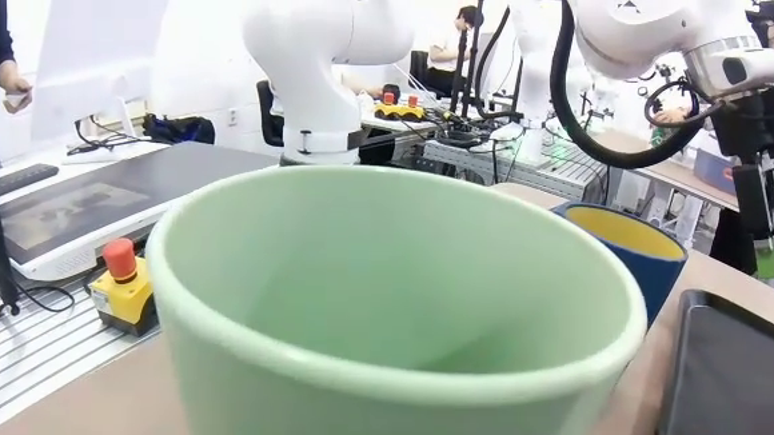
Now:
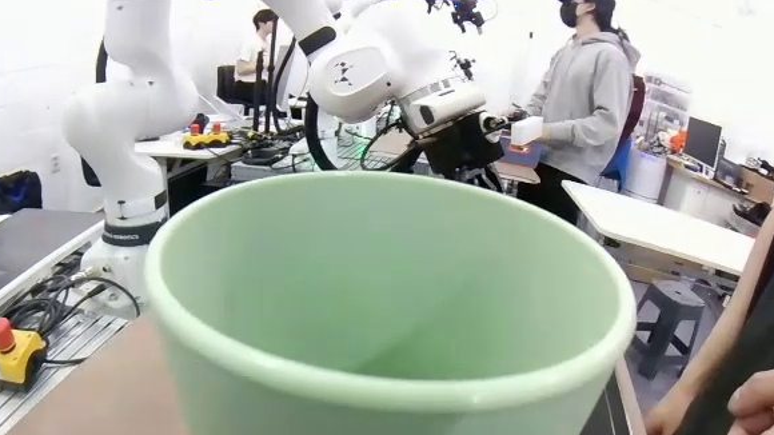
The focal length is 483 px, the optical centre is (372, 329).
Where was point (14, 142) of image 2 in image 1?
[191, 88]
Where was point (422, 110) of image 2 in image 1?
[727, 64]
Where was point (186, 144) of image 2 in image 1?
[377, 113]
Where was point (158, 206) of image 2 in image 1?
[350, 146]
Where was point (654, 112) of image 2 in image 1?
out of view
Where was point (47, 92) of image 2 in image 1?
[231, 45]
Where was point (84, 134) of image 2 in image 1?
[270, 46]
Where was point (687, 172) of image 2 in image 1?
out of view
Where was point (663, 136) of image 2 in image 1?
out of view
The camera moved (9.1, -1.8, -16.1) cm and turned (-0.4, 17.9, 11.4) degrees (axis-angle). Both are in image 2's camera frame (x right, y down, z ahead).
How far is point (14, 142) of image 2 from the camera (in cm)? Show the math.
Same point in image 1: (191, 88)
Lens distortion: too large to triangulate
Depth by eye ≈ 205.1 cm
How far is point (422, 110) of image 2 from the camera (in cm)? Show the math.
Same point in image 1: (727, 64)
Lens distortion: too large to triangulate
Depth by eye ≈ 51.1 cm
